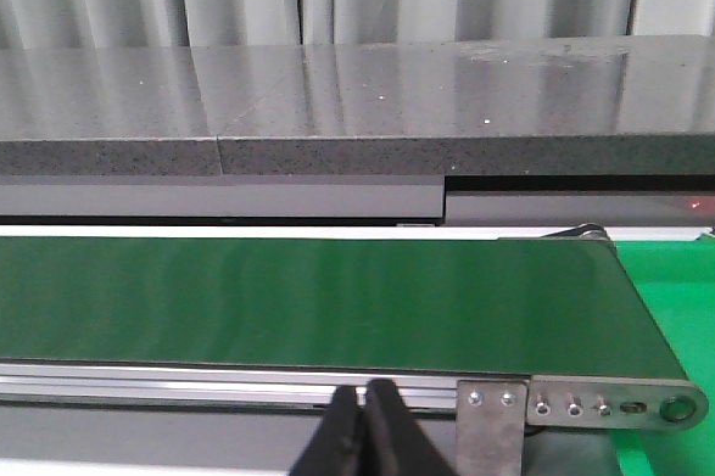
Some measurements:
(1) Along the approach axis only, how far from the fingertips to the metal bracket in inches?
Solution: Roughly 6.2 inches.
(2) For alignment with the metal bracket, would you move the gripper left or right?
Solution: Right.
